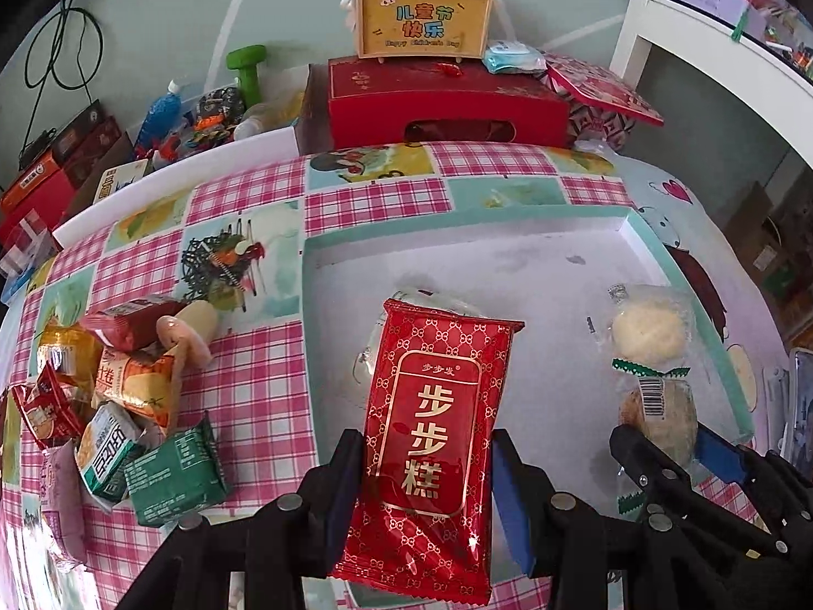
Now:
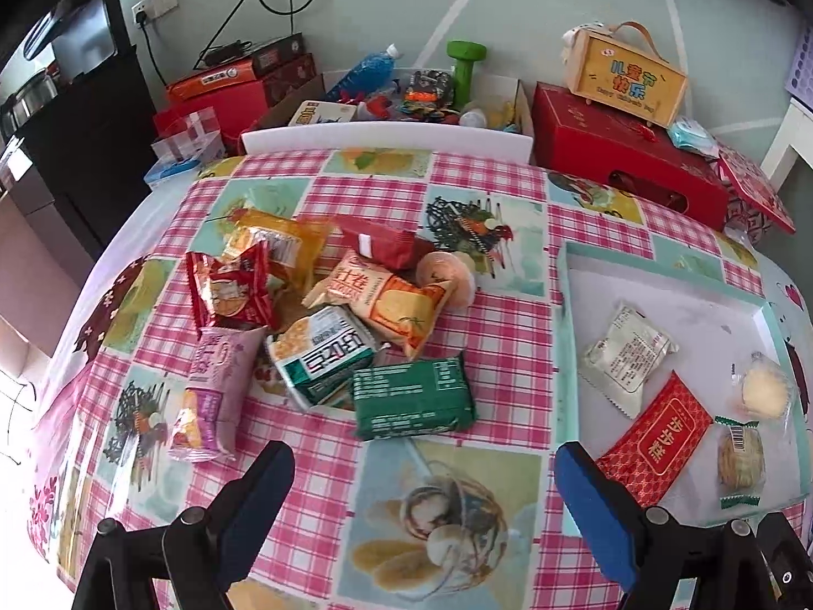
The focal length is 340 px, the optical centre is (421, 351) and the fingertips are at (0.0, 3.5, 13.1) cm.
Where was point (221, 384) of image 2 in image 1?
[55, 504]
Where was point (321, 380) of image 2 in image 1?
[108, 481]
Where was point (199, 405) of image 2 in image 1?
[49, 525]
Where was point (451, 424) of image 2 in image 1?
[204, 500]
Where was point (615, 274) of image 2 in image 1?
[394, 247]
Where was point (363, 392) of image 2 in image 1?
[132, 486]
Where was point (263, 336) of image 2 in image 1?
[72, 449]
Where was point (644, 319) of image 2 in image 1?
[429, 297]
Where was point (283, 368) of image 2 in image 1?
[84, 477]
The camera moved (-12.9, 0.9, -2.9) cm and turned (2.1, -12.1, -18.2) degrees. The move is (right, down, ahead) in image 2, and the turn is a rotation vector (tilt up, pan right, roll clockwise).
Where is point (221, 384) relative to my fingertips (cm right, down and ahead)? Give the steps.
In image 1: (55, 504)
Lens distortion: too large to triangulate
Estimated depth ~ 19.3 cm
Right of the camera ~ -13.0 cm
Down from the camera ~ 2.2 cm
Offset = (right, down, depth) - fingertips = (-13.0, 2.2, 19.3) - (0.0, 3.5, 13.1) = (-13.0, -1.3, 6.2) cm
Is that point where the fingertips would close? no
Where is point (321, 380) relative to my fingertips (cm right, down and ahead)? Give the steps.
In image 1: (108, 481)
Lens distortion: too large to triangulate
Estimated depth ~ 20.9 cm
Right of the camera ~ -6.4 cm
Down from the camera ~ 1.8 cm
Offset = (right, down, depth) - fingertips = (-6.4, 1.8, 20.9) - (0.0, 3.5, 13.1) = (-6.4, -1.7, 7.8) cm
Is that point where the fingertips would close? no
